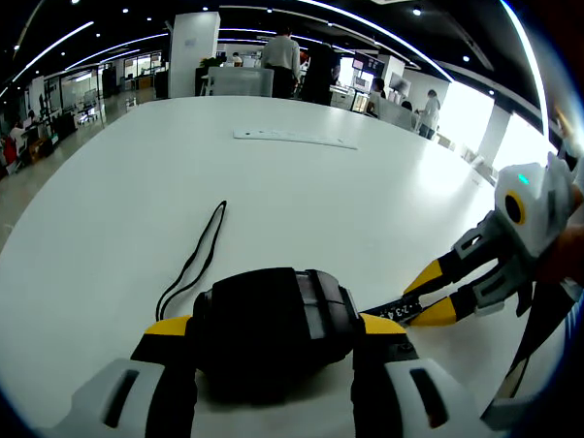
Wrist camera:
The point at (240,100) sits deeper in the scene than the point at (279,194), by forty-seven centimetres.
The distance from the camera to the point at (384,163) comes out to forty-five centimetres.
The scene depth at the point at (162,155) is twenty-nine centimetres.
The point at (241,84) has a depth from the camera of one hundred twenty-seven centimetres.
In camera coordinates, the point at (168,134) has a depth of thirty-seven centimetres.
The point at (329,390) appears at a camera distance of ten centimetres.
